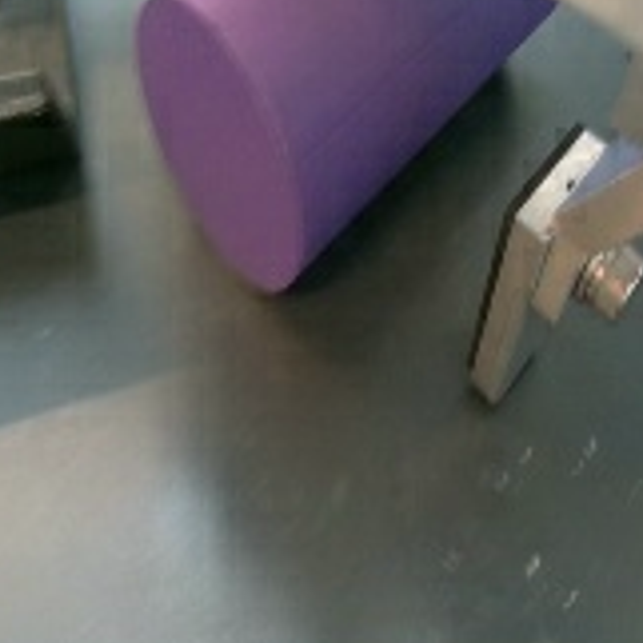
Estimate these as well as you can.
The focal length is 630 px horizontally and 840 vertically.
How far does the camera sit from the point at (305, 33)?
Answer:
~10.7 cm.
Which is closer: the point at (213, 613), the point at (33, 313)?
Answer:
The point at (213, 613).
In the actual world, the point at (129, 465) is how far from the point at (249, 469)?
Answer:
~2.3 cm.
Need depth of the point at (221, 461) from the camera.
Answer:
~12.3 cm.
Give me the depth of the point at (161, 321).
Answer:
~13.7 cm.
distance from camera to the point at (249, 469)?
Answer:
~12.2 cm.
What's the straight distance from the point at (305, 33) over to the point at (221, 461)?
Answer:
~6.2 cm.
